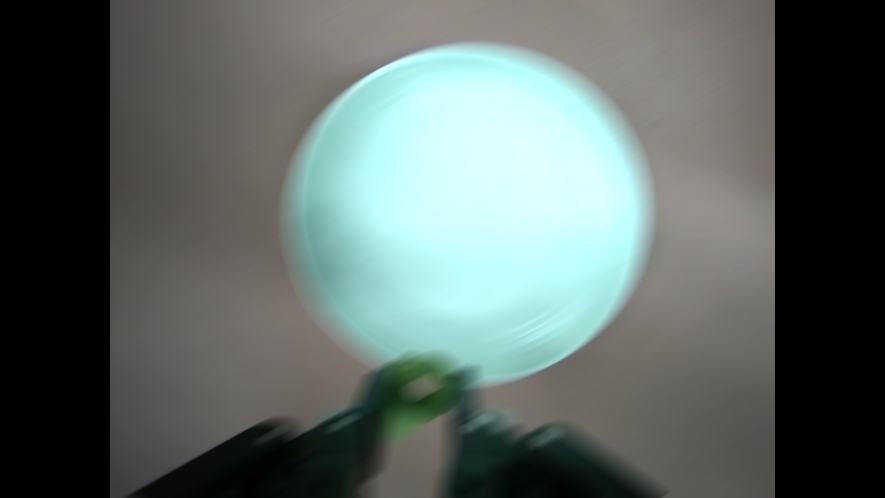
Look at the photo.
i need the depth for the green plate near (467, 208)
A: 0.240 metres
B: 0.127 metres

A

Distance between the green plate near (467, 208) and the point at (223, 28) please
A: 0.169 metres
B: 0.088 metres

A

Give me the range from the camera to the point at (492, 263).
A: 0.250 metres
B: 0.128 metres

A

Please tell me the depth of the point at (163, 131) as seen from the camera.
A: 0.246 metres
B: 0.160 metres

A

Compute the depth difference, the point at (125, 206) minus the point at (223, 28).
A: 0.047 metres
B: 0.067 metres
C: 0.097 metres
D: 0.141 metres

A

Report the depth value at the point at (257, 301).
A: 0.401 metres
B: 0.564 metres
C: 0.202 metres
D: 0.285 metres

D

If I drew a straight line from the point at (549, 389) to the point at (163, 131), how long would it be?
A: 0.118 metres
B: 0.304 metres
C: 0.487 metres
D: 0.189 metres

B

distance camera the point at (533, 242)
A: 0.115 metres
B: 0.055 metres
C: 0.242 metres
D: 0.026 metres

C

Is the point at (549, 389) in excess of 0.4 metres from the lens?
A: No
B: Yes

A

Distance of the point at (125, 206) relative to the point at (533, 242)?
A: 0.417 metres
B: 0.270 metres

B

